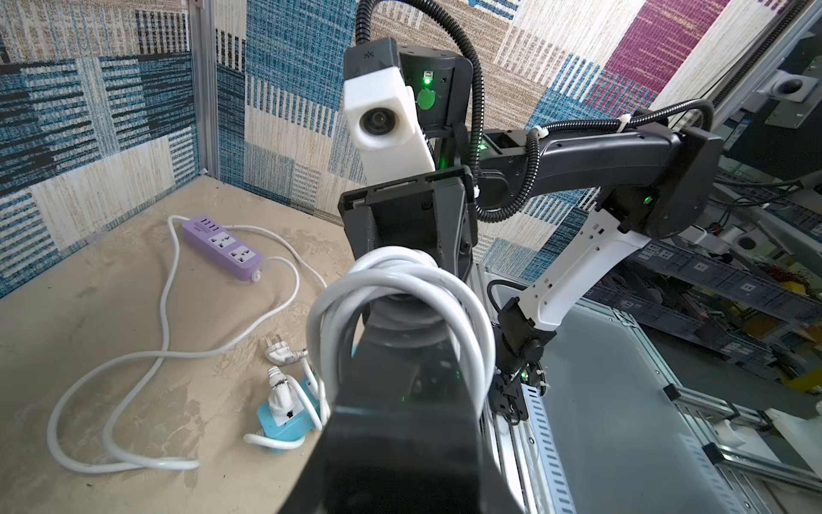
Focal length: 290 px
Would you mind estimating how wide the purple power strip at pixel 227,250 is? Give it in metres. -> Probably around 0.055 m.
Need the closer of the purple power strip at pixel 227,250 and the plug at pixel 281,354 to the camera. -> That would be the plug.
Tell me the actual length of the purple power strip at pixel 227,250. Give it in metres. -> It's about 0.162 m long.
